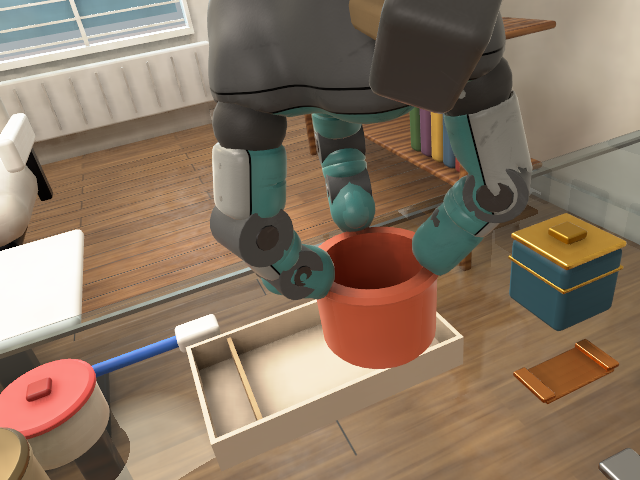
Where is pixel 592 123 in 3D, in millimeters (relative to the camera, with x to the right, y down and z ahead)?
(1122, -480, 2019)

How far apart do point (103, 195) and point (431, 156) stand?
222.9 centimetres

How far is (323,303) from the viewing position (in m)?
0.220

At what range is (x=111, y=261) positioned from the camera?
2443 millimetres

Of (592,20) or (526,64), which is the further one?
(526,64)

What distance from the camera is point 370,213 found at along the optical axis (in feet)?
0.800

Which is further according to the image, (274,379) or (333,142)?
(274,379)

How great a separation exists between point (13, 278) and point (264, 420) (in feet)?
3.915

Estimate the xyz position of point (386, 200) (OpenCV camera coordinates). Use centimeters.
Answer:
(35.3, -20.9, 260.1)

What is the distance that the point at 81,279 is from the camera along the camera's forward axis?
52.56 inches

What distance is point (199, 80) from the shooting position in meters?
4.013

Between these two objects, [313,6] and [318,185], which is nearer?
[313,6]

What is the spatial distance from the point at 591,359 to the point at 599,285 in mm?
87

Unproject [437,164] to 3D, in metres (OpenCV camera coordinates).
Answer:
(0.475, -0.306, 1.984)

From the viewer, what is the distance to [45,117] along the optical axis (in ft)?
12.152

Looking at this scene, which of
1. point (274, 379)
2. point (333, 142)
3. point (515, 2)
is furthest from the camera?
point (515, 2)

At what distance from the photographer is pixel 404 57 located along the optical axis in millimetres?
84

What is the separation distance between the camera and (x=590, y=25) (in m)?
1.891

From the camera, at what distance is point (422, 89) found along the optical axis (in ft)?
0.299

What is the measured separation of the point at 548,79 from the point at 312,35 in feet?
7.705

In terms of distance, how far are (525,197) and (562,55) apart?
2.234 meters

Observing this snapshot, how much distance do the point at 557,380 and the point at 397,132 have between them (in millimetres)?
1991

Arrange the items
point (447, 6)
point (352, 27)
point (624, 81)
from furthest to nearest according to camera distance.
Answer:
point (624, 81)
point (352, 27)
point (447, 6)
